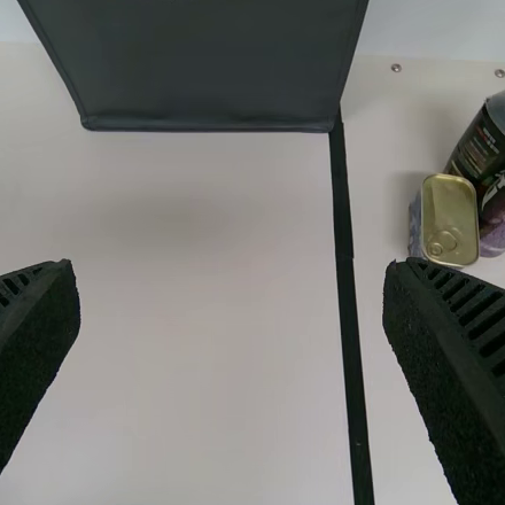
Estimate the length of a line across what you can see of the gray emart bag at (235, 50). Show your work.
Real size ≈ 29.1 cm
Endpoints: (46, 50), (354, 50)
Size in pixels = 354 - 46 = 308 px
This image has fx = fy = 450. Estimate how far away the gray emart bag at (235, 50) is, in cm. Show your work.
Depth = focal length * real size / size in pixels = 450 * 29.1 / 308 = 42.5 cm
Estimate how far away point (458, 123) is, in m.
0.556
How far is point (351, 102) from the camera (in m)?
0.561
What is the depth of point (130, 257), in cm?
46.2
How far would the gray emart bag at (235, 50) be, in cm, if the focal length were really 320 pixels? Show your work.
Depth = focal length * real size / size in pixels = 320 * 29.1 / 308 = 30.2 cm
